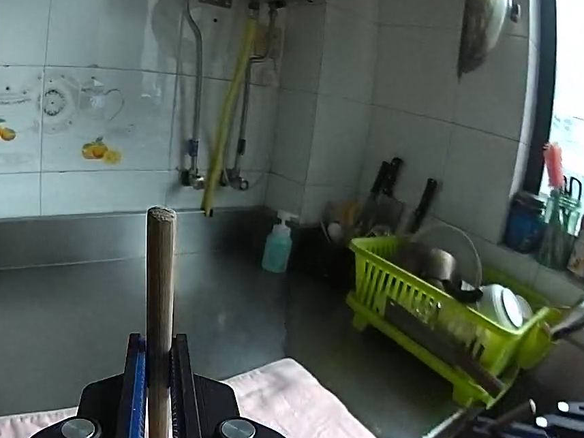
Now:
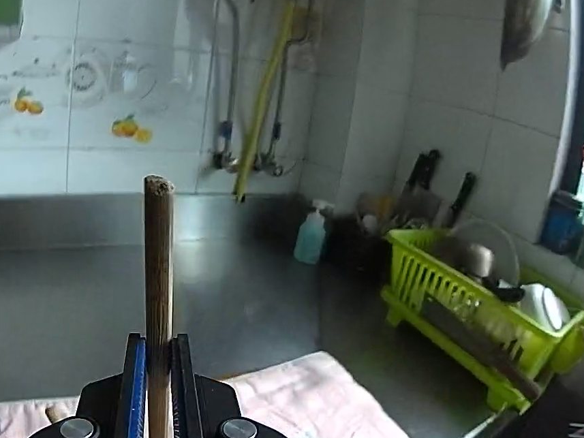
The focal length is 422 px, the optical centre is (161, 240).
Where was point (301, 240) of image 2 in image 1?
[268, 251]
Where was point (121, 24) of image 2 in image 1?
[88, 49]
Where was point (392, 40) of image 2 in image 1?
[352, 53]
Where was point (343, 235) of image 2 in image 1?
[309, 244]
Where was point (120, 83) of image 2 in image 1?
[89, 107]
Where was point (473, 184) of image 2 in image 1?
[435, 189]
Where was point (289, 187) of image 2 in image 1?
[255, 200]
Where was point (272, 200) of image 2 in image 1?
[239, 213]
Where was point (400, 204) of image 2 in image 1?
[364, 212]
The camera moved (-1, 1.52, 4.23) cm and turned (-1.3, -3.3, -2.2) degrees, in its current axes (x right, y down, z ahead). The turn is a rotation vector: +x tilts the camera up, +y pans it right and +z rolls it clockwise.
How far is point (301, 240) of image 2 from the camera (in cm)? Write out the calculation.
Same point in image 1: (268, 251)
Lens distortion: too large to triangulate
Depth ≈ 103.2 cm
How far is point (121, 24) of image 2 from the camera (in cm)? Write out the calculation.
Same point in image 1: (88, 49)
Lens distortion: too large to triangulate
Depth ≈ 84.8 cm
